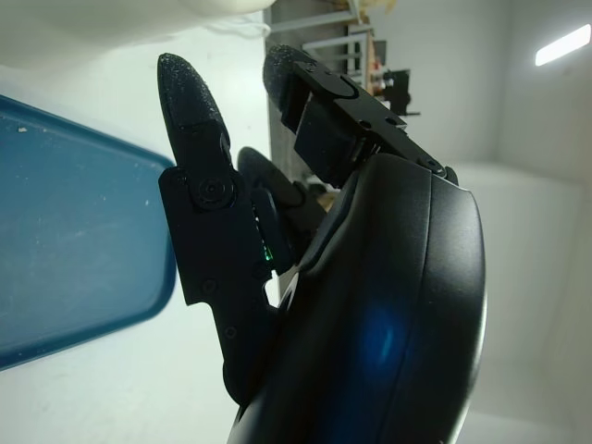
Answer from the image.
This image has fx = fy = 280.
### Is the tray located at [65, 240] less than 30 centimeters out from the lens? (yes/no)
Yes

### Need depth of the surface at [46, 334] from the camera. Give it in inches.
Roughly 7.4 inches

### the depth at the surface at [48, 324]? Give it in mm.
Roughly 188 millimeters

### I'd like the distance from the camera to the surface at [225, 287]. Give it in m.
Roughly 0.071 meters

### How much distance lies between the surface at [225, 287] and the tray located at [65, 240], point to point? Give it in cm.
Roughly 18.8 centimeters

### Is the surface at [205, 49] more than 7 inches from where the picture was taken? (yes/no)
Yes

